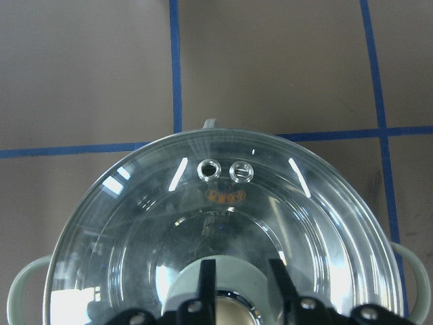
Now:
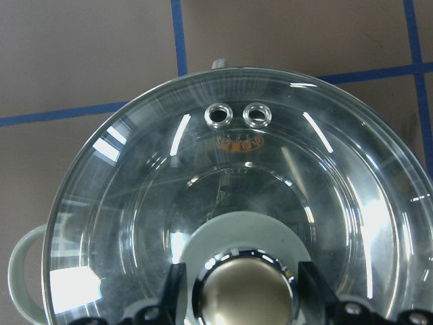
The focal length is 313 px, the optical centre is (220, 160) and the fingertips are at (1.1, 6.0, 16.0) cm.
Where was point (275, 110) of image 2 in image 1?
[257, 168]
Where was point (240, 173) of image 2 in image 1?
[224, 215]
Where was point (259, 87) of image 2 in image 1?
[245, 148]
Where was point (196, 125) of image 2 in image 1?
[189, 176]
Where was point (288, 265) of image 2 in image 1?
[258, 305]
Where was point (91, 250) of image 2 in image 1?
[86, 275]
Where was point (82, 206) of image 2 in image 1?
[86, 234]
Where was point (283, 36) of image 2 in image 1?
[268, 97]
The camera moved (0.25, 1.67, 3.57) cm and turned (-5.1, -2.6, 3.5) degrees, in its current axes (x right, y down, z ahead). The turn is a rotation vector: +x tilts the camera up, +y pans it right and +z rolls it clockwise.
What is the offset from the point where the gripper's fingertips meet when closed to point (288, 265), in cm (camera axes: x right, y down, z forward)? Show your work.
In image 1: (258, 305)
Lens distortion: small
Without the rotation = (258, 305) rotated by (5.1, 2.6, -3.5) degrees = (279, 270)
Shift in x = 279 − 288 = -9 px, too small to triangulate
Estimated depth ≈ 14.6 cm
Right of the camera = (x − centre x) × depth / focal length = (288 − 220) × 14.6 / 313 = 3.2 cm
Down from the camera = (y − centre y) × depth / focal length = (265 − 160) × 14.6 / 313 = 4.9 cm
From the fingertips = (right, down, depth) − fingertips = (3.2, 4.9, 14.6) − (1.1, 6.0, 16.0) = (2.1, -1.1, -1.4) cm
Between the fingers? maybe
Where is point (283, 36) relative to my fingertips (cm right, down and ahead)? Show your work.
In image 1: (268, 97)
Lens distortion: small
Without the rotation = (268, 97) rotated by (5.1, 2.6, -3.5) degrees = (279, 63)
Shift in y = 63 − 36 = 27 px
Pixels from centre = 63 − 160 = -97 px
Depth = (focal length × move down − pixels from centre × move ahead) / shift = (313 × 1.67 − (-97) × 3.57) / 27 = (522.71 − (-346.29)) / 27 = 869 / 27 = 32.2 cm
Right of the camera = (x − centre x) × depth / focal length = (283 − 220) × 32.2 / 313 = 6.5 cm
Down from the camera = (y − centre y) × depth / focal length = (36 − 160) × 32.2 / 313 = -12.8 cm
From the fingertips = (right, down, depth) − fingertips = (6.5, -12.8, 32.2) − (1.1, 6.0, 16.0) = (5.4, -18.8, 16.2) cm
Between the fingers? no
